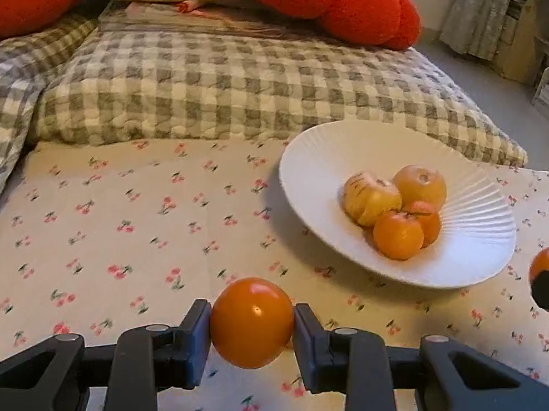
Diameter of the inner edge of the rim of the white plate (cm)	20
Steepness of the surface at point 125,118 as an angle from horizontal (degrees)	74
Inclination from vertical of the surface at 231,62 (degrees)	81
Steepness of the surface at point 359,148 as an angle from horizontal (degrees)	27
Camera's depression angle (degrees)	41
